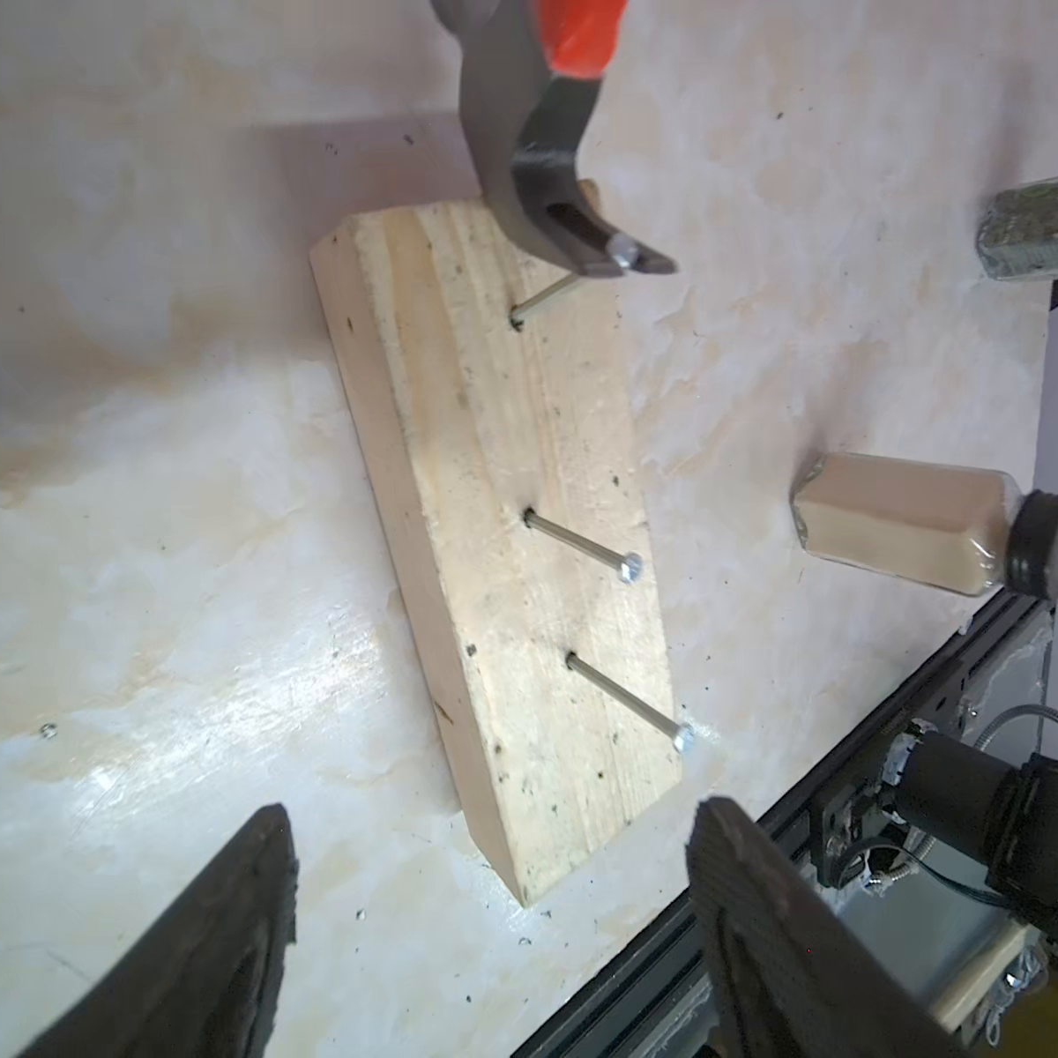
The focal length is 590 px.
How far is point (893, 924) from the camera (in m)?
0.49
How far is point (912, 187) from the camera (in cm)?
33.6
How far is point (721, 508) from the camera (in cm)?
28.9
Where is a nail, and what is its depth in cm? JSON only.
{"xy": [625, 563], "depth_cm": 17.7}
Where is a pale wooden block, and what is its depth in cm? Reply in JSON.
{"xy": [490, 413], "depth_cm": 16.6}
